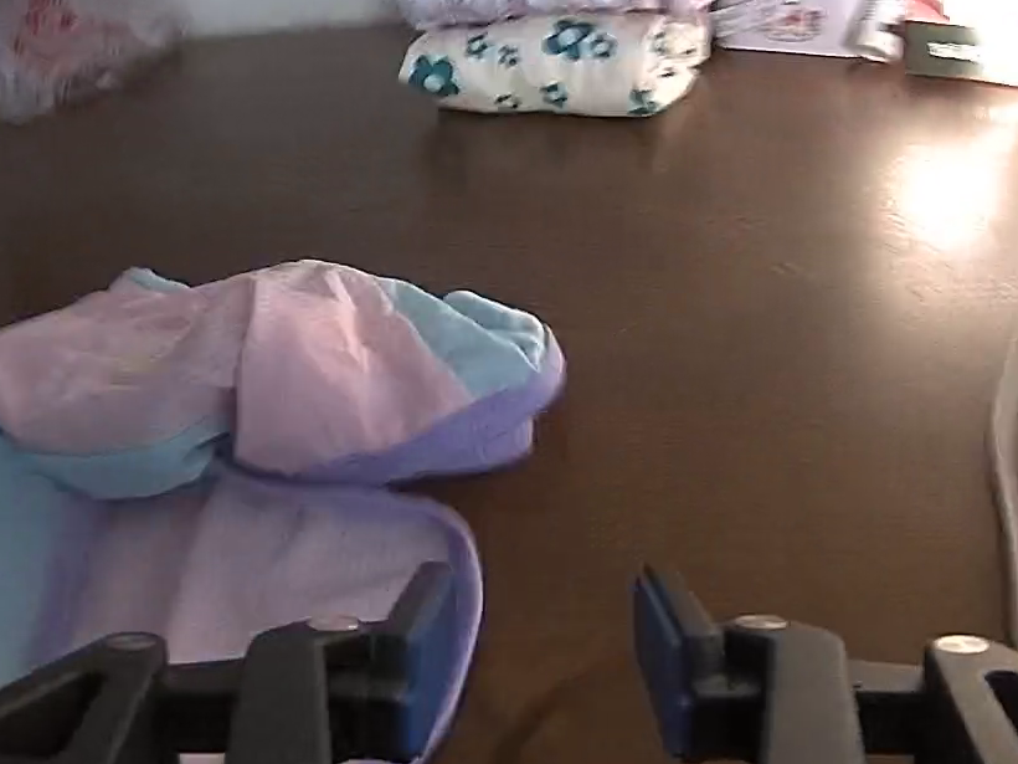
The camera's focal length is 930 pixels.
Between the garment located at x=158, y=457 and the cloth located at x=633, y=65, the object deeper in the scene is the cloth.
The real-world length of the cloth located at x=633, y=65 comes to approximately 16.6 cm.
